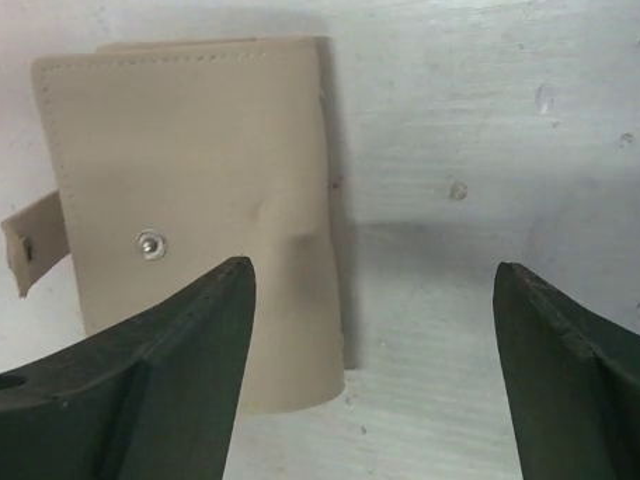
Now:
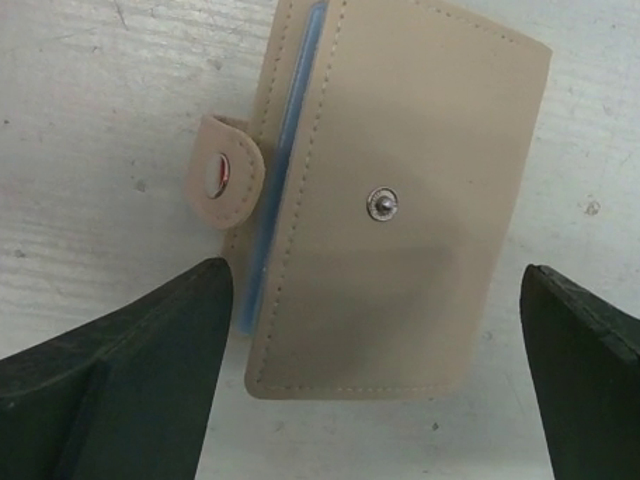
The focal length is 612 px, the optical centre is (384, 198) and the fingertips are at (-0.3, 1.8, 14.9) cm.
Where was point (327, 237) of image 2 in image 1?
[113, 283]
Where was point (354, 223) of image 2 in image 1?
[133, 266]
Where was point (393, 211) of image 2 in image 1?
[160, 248]
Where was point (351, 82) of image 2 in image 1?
[81, 150]
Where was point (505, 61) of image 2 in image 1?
[219, 79]
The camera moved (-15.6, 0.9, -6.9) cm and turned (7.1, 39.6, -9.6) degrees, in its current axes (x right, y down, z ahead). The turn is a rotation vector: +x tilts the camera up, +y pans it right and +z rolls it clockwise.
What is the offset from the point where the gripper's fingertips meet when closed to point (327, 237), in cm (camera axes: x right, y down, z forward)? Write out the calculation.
In image 1: (113, 283)
Lens distortion: small
Without the rotation = (113, 283) rotated by (-7.1, -39.6, 9.6) degrees = (-925, 340)
Disparity in x = -925 - 327 = -1252 px
Pixels from centre = -925 - 384 = -1309 px
Depth = (focal length * move right - pixels from centre * move ahead) / disparity = (612 * (-15.6) - (-1309) * (-6.9)) / (-1252) = (-9547.2 - 9032.1) / (-1252) = -18579.3 / (-1252) = 14.8 cm
Right of the camera = (x - centre x) * depth / focal length = (327 - 384) * 14.8 / 612 = -1.4 cm
Down from the camera = (y - centre y) * depth / focal length = (237 - 198) * 14.8 / 612 = 0.9 cm
Offset = (right, down, depth) - fingertips = (-1.4, 0.9, 14.8) - (-0.3, 1.8, 14.9) = (-1.1, -0.9, -0.1) cm
Would closing now pinch that exact spot? maybe
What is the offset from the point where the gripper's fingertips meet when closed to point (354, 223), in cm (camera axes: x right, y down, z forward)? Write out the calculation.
In image 1: (133, 266)
Lens distortion: small
Without the rotation = (133, 266) rotated by (-7.1, -39.6, 9.6) degrees = (-823, 307)
Disparity in x = -823 - 354 = -1177 px
Pixels from centre = -823 - 384 = -1207 px
Depth = (focal length * move right - pixels from centre * move ahead) / disparity = (612 * (-15.6) - (-1207) * (-6.9)) / (-1177) = (-9547.2 - 8328.3) / (-1177) = -17875.5 / (-1177) = 15.2 cm
Right of the camera = (x - centre x) * depth / focal length = (354 - 384) * 15.2 / 612 = -0.7 cm
Down from the camera = (y - centre y) * depth / focal length = (223 - 198) * 15.2 / 612 = 0.6 cm
Offset = (right, down, depth) - fingertips = (-0.7, 0.6, 15.2) - (-0.3, 1.8, 14.9) = (-0.4, -1.2, 0.3) cm
Would closing now pinch that exact spot? maybe
